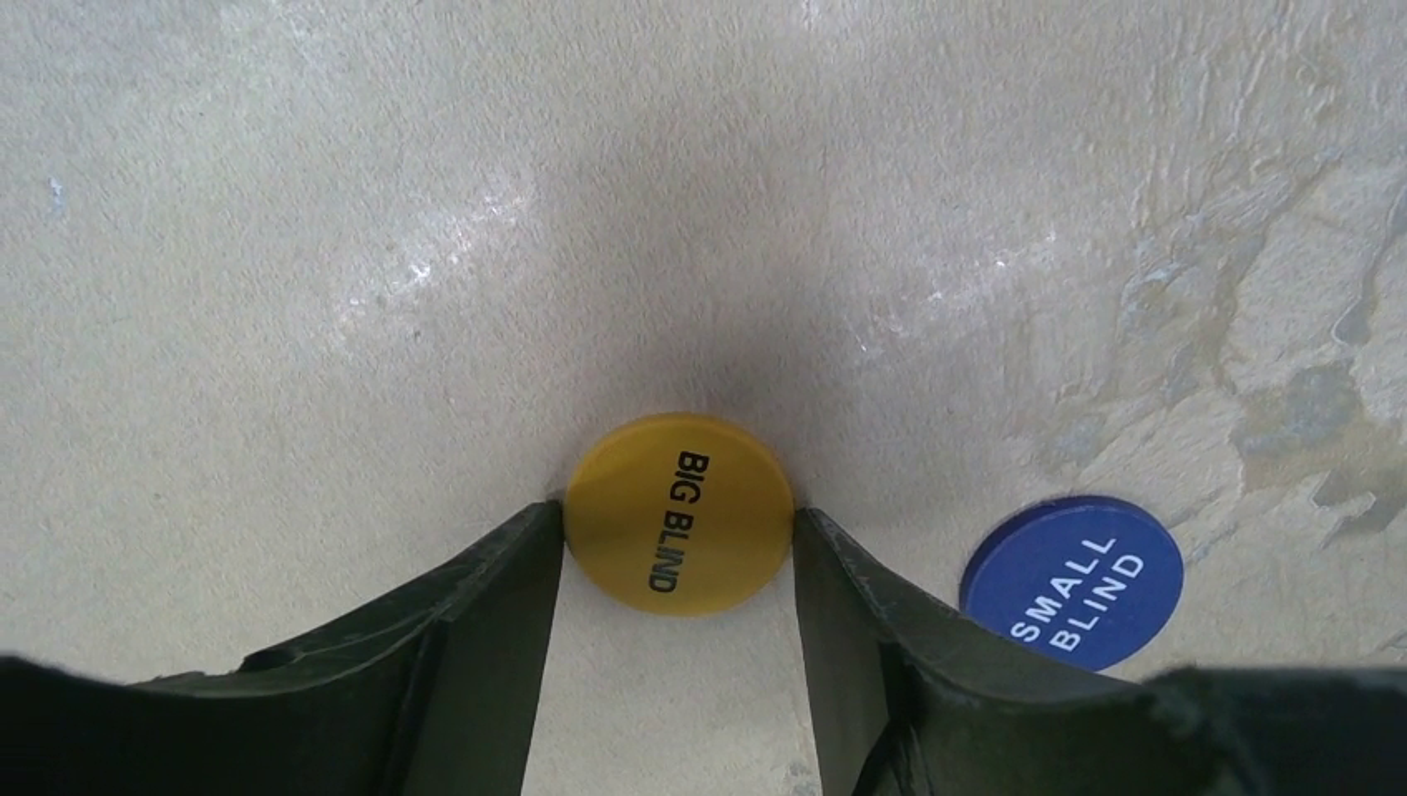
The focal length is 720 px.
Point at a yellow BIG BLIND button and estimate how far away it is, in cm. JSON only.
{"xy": [676, 506], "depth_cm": 14.3}
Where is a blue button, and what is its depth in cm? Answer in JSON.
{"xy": [1072, 579], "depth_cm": 15.5}
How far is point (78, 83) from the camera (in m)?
0.117
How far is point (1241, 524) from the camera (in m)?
0.153
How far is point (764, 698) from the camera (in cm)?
17.3
